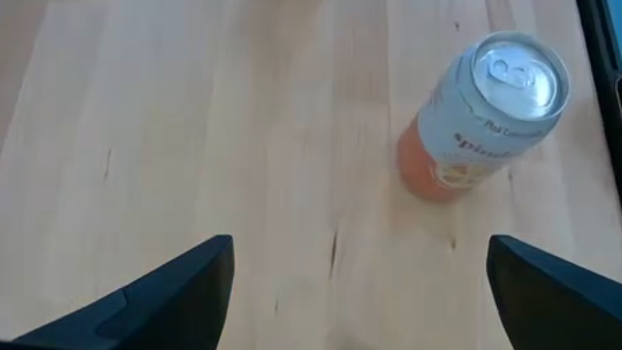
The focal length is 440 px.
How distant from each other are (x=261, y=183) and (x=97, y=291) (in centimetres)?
12.9

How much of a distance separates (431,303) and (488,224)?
0.248ft

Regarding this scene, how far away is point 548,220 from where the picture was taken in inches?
12.98

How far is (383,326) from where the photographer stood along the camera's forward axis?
0.956 ft

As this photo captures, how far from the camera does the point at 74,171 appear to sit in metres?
0.31

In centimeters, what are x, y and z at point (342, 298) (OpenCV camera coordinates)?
(2.2, 8.4, 29.5)

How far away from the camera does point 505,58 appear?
0.23m

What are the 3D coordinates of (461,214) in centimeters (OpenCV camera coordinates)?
(11.3, 3.0, 32.4)

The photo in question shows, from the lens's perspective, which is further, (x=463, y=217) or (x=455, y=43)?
(x=455, y=43)

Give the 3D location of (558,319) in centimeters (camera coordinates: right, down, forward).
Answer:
(4.5, 2.6, 7.7)

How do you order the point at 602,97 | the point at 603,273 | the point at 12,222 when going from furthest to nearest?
the point at 602,97
the point at 603,273
the point at 12,222

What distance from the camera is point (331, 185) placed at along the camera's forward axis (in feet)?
1.06

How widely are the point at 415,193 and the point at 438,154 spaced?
64 mm

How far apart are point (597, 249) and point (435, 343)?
5.90 inches

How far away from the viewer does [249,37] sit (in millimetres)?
361

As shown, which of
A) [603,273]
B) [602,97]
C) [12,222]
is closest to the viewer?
[12,222]

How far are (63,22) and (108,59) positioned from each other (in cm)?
5.2

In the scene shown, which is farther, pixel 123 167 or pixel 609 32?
pixel 609 32

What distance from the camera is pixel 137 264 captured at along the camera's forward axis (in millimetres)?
290

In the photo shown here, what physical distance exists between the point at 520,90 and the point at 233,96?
0.21 meters

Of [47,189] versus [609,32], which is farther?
[609,32]

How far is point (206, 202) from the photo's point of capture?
1.014 feet

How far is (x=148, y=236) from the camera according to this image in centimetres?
29.7
